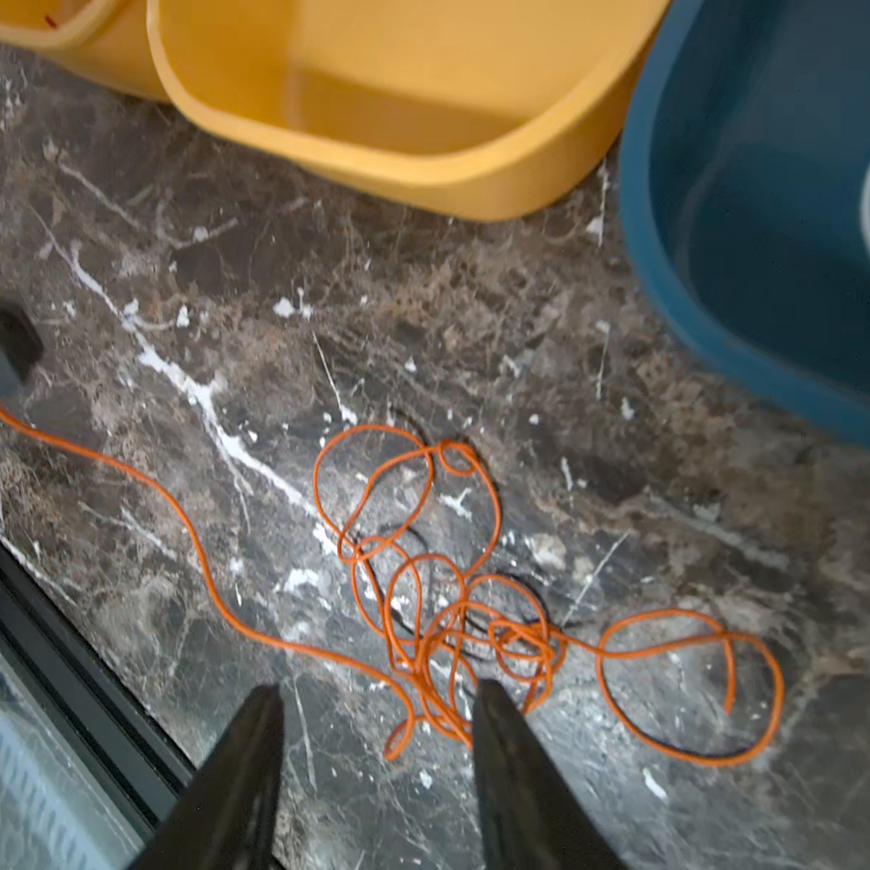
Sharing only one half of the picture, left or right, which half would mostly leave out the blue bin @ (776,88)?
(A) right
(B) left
B

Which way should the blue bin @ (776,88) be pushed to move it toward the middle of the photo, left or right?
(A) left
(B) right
A

